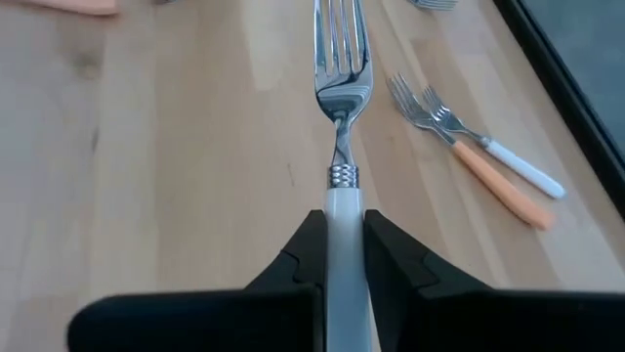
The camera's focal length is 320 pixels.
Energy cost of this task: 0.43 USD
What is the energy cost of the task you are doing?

0.43 USD

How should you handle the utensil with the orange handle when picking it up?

Grip it by its handle

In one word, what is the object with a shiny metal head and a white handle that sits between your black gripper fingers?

Fork

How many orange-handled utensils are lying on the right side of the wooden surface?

Just one

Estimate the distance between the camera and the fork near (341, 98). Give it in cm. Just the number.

11.8

